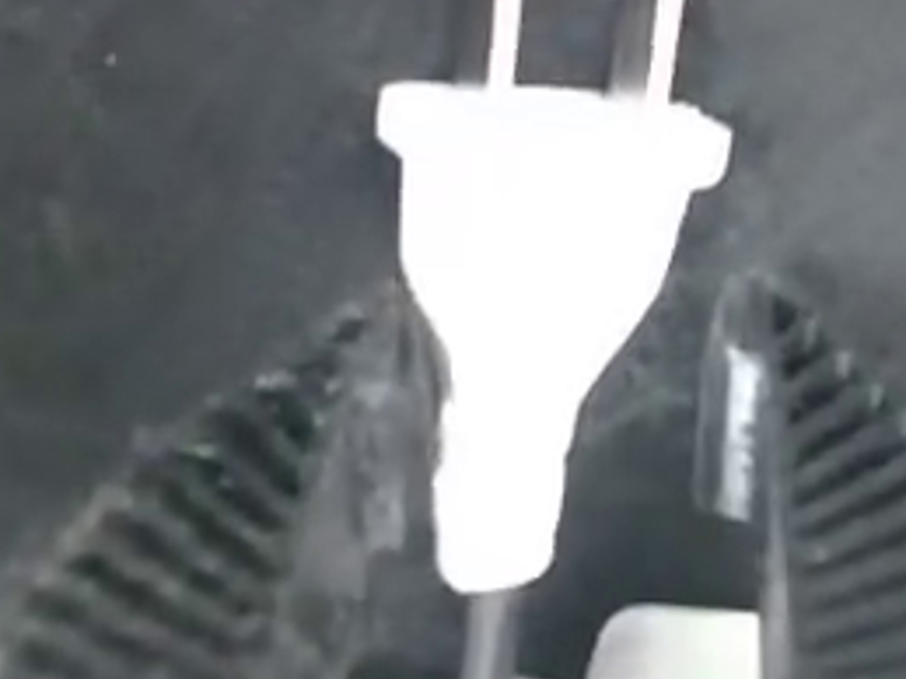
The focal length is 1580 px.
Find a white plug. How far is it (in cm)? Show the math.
Location: (543, 194)
Edges: (403, 259), (681, 221)
Apparent size = sqrt((681 - 403)**2 + (259 - 221)**2) = 281 px
Real size ~ 2.1 cm
Depth = focal length * real size / apparent size = 1580 * 2.1 / 281 = 11.8 cm
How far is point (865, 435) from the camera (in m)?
0.11
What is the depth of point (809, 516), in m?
0.10
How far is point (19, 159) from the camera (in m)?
0.12
